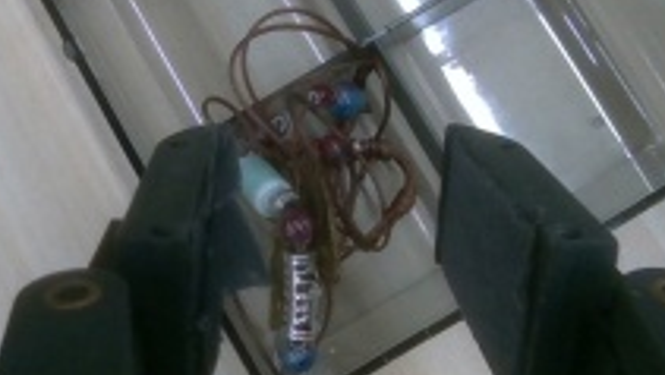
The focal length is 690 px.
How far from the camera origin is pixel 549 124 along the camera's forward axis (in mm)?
191

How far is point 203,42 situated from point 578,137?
0.346ft

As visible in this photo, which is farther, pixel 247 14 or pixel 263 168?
pixel 247 14

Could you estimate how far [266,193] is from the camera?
152mm

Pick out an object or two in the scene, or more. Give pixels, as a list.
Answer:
- bracelet [313,181]

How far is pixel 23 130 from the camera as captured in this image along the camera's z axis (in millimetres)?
186

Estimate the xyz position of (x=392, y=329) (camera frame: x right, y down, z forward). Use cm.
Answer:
(1.5, 3.7, 18.5)

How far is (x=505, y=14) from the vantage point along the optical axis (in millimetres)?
190

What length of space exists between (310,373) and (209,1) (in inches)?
4.05

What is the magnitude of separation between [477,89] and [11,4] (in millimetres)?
134

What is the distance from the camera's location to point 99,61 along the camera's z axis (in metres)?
0.187

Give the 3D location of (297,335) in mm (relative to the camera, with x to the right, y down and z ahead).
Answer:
(-8, 30, 145)

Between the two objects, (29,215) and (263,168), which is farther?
(29,215)

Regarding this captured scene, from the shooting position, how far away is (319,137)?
0.165 m

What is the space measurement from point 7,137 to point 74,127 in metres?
0.019

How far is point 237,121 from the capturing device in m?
0.165

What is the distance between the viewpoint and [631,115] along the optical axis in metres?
0.191
